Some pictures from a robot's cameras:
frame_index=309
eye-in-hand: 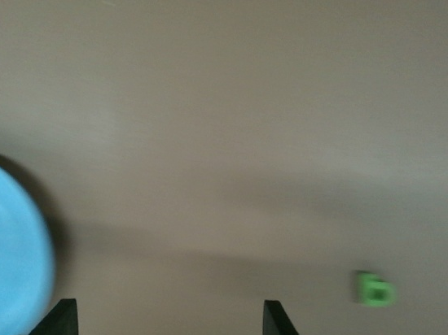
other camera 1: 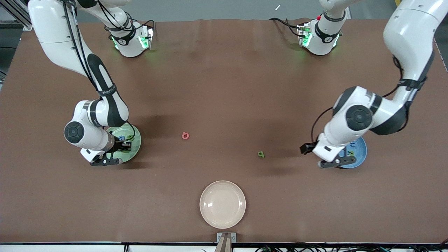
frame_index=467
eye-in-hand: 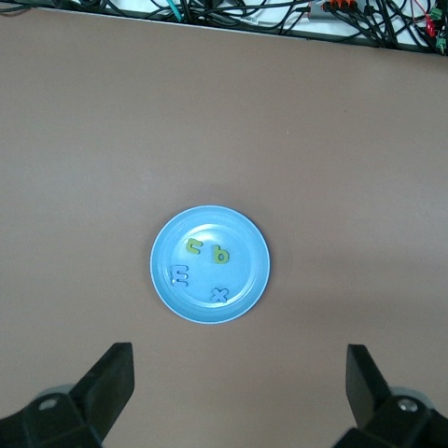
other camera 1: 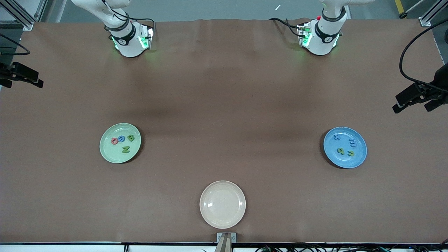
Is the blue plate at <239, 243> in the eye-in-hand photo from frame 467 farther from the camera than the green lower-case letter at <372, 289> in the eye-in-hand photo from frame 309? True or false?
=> true
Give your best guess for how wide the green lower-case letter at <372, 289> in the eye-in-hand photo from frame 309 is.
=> about 3.1 cm
